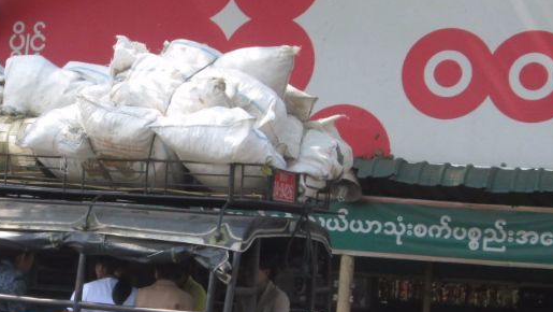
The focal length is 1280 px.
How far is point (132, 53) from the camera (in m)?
7.77
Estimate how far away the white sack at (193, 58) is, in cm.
738.3
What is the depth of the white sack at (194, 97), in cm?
701.2
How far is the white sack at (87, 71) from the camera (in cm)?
803.1
